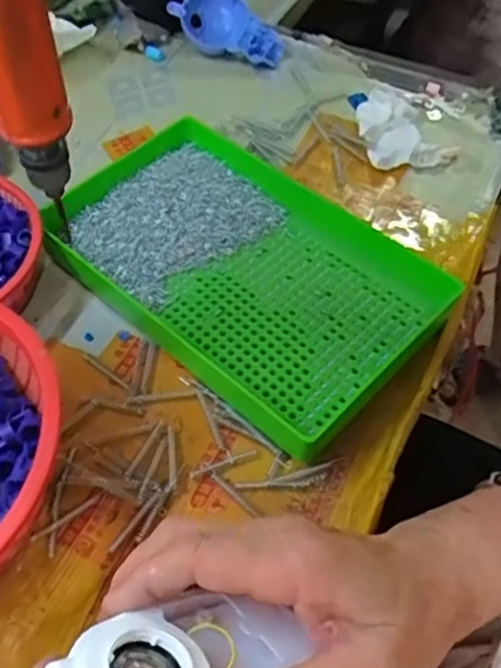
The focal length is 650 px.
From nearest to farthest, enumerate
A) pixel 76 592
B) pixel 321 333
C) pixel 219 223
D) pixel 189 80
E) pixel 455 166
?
pixel 76 592 → pixel 321 333 → pixel 219 223 → pixel 455 166 → pixel 189 80

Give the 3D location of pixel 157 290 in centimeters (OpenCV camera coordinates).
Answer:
(-6.1, -2.8, 42.7)

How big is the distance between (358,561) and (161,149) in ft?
1.132

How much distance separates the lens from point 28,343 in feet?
1.063

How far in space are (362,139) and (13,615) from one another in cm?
41.5

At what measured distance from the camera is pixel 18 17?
10.03 inches

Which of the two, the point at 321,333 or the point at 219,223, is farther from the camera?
the point at 219,223

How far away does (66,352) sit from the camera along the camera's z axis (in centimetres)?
41.4

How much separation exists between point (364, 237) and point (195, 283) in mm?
113

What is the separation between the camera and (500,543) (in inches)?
11.28

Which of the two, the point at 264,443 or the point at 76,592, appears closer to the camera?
the point at 76,592

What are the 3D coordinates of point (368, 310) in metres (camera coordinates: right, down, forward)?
(0.075, -0.015, 0.424)

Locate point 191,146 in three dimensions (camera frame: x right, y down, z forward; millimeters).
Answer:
(-45, -140, 494)

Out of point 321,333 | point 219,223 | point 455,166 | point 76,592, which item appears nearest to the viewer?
point 76,592

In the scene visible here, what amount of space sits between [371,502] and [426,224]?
0.234 m

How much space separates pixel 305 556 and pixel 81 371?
0.212 m

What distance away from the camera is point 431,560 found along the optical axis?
10.88 inches

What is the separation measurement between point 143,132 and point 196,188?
10.0 centimetres

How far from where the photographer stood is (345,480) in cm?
36.9

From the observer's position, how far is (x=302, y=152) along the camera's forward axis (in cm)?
53.3

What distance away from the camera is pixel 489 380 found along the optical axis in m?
1.241

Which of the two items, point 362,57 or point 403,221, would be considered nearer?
point 403,221

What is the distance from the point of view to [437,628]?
25.4cm
